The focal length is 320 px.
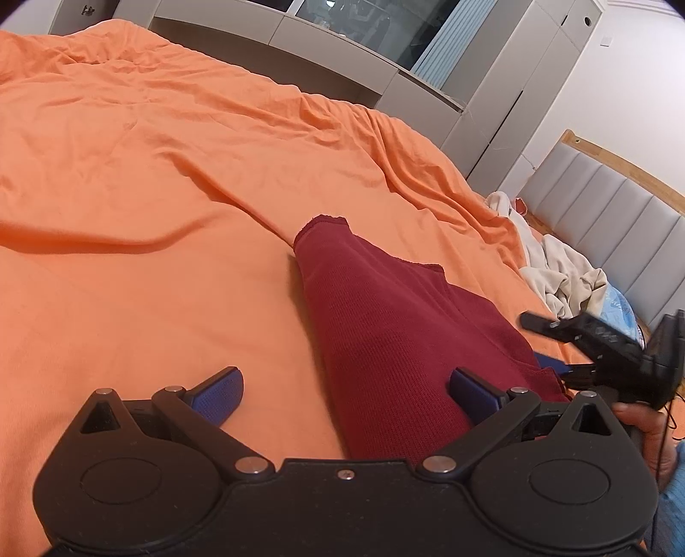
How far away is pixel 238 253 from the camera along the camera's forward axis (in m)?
0.262

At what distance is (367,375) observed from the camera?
0.540ft

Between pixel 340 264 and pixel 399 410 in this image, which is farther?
pixel 340 264

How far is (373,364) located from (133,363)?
13.1 centimetres

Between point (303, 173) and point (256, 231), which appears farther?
point (303, 173)

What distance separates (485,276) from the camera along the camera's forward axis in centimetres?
49.6

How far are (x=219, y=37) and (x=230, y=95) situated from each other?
1.103 metres

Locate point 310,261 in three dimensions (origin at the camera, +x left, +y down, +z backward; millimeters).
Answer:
(29, -27, -254)

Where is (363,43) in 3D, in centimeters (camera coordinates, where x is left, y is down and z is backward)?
(-13.1, -194.6, -191.8)

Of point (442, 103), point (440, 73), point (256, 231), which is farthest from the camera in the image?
point (440, 73)

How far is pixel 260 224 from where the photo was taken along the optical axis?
312 mm

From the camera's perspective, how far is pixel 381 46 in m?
1.950

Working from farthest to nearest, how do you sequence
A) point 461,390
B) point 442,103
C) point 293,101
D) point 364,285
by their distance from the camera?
1. point 442,103
2. point 293,101
3. point 364,285
4. point 461,390

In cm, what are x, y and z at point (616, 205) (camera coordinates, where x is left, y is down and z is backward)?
(-110.9, -36.9, -93.0)

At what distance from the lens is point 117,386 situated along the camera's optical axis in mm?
126

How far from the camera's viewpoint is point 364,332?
184mm

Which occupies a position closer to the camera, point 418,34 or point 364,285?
point 364,285

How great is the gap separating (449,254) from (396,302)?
35.5 centimetres

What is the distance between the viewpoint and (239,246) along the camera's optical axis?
270 millimetres

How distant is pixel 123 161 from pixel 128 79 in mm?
547

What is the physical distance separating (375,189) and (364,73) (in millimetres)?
1172

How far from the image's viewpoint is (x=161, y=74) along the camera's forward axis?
628 millimetres

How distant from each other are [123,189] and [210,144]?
0.654ft
